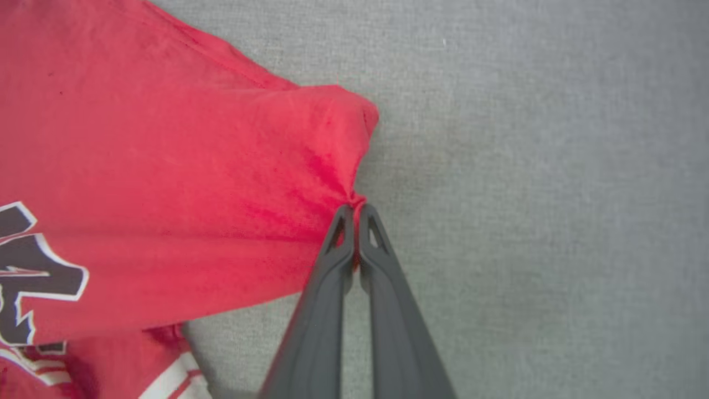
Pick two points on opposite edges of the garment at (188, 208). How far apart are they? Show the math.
Actual size ≈ 17.5 cm
Endpoints: (188, 26), (188, 319)
Apparent size = 319 - 26 = 293 px
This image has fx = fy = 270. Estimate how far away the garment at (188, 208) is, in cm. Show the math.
Distance = focal length * actual size / apparent size = 270 * 17.5 / 293 = 16.1 cm
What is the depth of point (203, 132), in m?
0.155
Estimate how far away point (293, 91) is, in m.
0.149
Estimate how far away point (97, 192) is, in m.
0.153
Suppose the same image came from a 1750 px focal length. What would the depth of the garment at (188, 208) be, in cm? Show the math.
Distance = focal length * actual size / apparent size = 1750 * 17.5 / 293 = 104.5 cm
